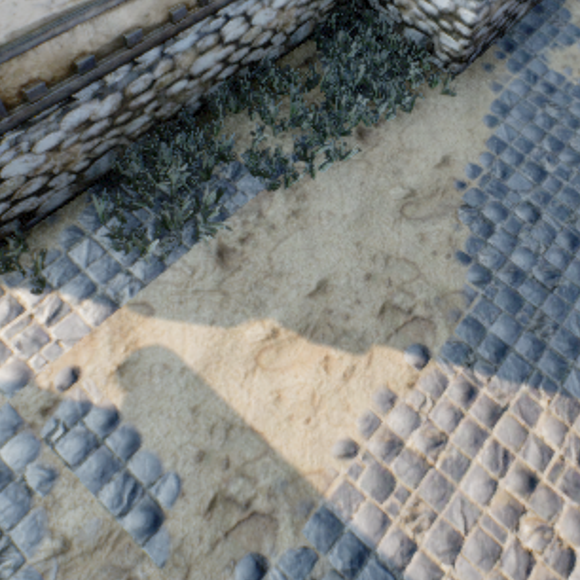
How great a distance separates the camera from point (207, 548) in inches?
189

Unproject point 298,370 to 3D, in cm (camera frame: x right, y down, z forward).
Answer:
(11, 62, 530)

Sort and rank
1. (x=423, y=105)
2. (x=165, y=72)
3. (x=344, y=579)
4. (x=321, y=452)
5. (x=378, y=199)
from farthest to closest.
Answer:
1. (x=423, y=105)
2. (x=378, y=199)
3. (x=165, y=72)
4. (x=321, y=452)
5. (x=344, y=579)

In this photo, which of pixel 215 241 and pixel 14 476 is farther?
pixel 215 241

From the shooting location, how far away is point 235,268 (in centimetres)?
566

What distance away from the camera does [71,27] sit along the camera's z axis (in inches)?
182

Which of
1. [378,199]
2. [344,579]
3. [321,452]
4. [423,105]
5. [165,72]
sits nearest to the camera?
[344,579]

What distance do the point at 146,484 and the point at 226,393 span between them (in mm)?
810

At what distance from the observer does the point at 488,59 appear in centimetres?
690

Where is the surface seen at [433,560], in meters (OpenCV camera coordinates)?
(1.08, 1.90, 4.77)

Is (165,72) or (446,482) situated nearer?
(446,482)

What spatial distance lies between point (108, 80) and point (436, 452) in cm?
411

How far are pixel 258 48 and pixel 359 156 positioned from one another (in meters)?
1.60

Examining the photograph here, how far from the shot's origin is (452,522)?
487cm

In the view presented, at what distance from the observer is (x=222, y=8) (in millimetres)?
5644

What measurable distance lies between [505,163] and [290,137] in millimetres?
2349

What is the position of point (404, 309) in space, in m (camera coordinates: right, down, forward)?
(1.06, 0.15, 5.53)

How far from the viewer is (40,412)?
16.9ft

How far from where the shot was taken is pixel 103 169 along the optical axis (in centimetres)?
588

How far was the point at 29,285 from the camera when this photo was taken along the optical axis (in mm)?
5543

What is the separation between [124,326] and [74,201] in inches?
53.1

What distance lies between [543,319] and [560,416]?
2.82 ft

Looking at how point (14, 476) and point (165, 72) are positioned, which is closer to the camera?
point (14, 476)
